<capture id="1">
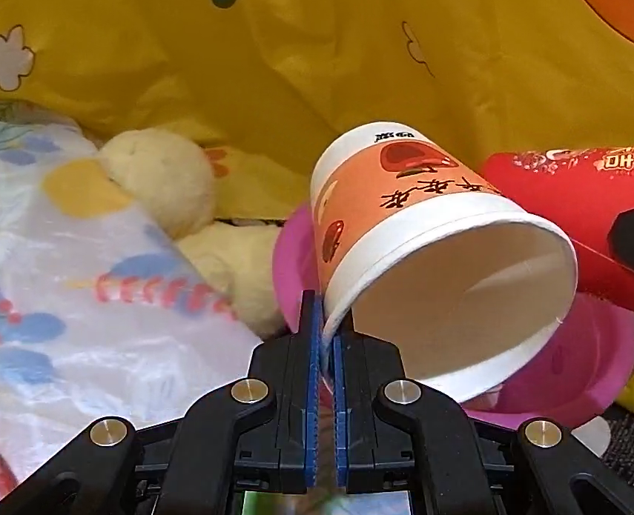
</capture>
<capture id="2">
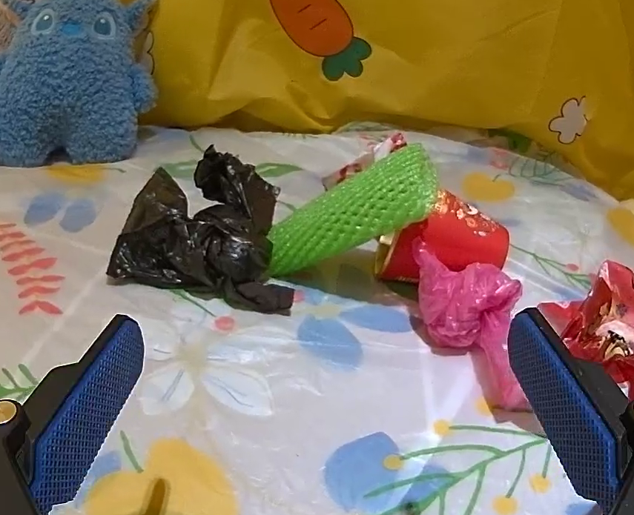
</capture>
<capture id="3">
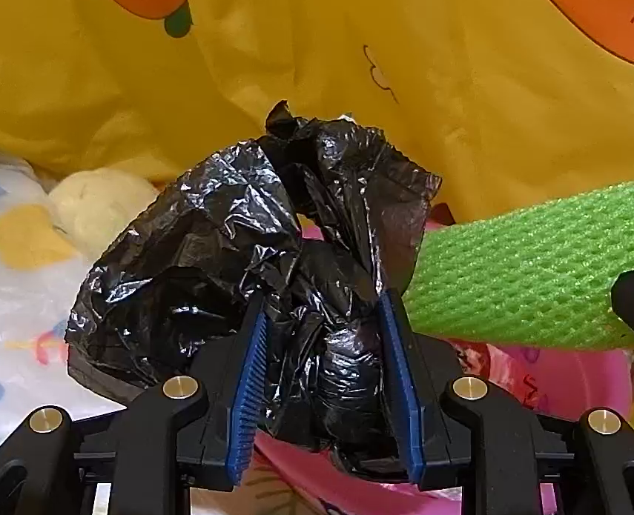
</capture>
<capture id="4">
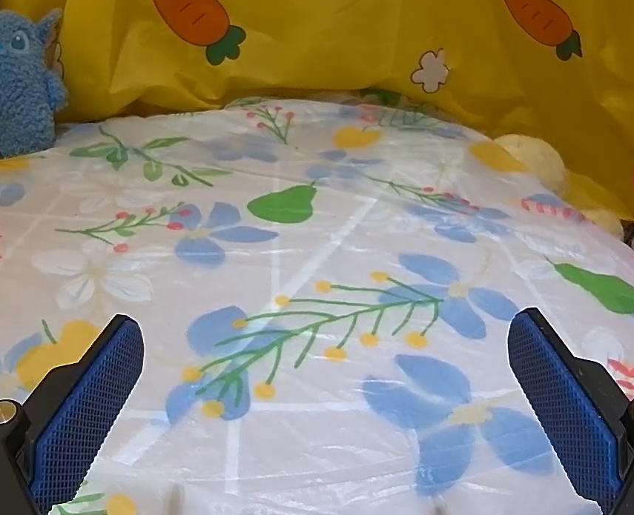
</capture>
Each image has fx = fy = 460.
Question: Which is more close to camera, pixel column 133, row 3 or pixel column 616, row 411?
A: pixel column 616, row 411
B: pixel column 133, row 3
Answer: A

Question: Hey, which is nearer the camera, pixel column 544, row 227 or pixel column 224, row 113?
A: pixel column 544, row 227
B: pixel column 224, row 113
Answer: A

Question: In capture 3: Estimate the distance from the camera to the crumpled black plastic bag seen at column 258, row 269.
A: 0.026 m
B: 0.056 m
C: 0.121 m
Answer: C

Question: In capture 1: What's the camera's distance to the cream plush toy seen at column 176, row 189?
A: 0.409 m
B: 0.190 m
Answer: A

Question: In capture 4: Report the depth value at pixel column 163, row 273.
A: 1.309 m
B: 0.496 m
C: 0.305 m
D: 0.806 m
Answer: C

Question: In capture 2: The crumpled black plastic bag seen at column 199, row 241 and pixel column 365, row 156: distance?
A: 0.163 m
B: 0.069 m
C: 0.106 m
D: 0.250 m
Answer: A

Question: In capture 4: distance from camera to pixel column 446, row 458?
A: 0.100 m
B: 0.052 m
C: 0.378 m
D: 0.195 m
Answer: D

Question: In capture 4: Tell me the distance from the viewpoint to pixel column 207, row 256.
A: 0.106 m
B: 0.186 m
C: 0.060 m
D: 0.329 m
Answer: D

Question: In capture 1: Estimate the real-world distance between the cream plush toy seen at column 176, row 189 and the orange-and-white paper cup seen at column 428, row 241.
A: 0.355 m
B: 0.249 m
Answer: A

